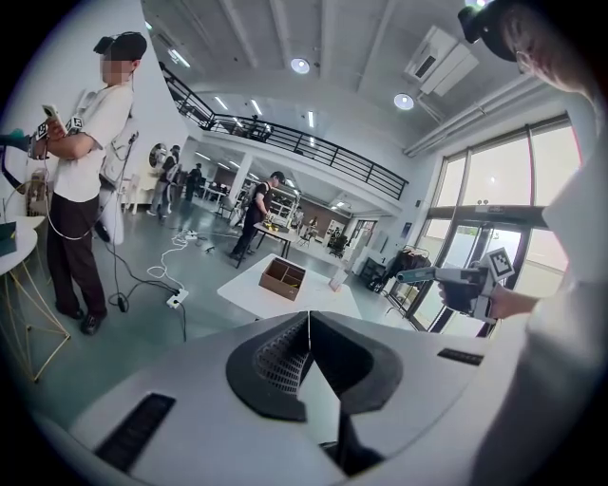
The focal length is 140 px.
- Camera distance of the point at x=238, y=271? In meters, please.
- About 2.057 m.
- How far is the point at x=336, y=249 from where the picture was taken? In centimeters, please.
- About 552.0 cm.
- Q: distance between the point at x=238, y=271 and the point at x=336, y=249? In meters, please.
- About 4.126 m.
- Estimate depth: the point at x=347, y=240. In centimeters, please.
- About 549.0 cm.
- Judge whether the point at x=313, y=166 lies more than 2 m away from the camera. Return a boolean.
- True
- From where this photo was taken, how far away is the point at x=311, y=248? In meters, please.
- About 5.551 m.
